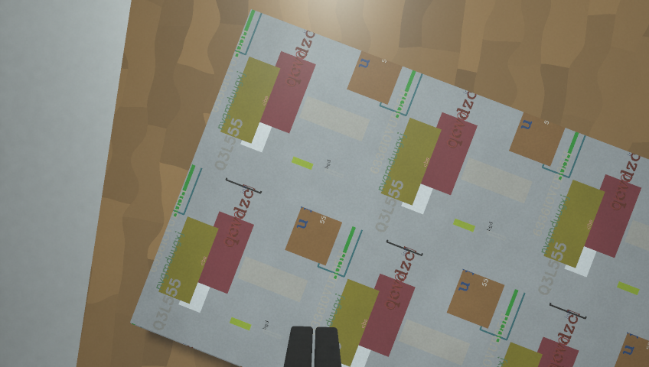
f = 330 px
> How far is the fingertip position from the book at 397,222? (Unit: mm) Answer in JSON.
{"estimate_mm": 69}
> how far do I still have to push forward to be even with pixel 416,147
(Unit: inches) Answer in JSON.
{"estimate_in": 2.0}
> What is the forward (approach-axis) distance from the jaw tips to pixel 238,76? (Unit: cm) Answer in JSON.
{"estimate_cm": 5.4}
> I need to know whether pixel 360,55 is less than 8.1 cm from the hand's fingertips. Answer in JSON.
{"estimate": false}
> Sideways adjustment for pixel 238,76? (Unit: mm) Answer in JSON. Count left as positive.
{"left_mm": 33}
